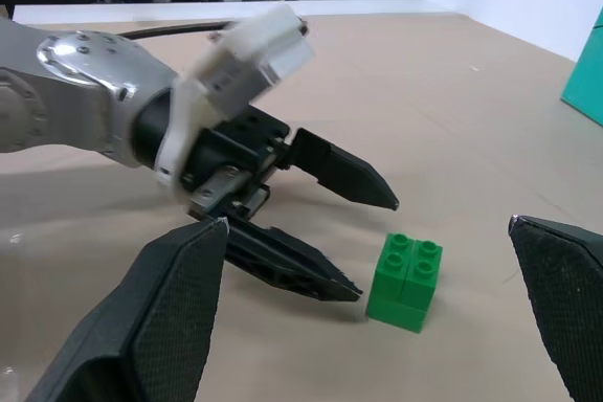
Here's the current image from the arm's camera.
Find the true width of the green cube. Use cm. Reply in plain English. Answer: I'd put it at 2.9 centimeters.
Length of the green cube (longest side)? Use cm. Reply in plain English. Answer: Around 4.6 centimeters, longest side.
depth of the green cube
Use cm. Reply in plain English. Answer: Roughly 19.5 centimeters from the viewpoint.
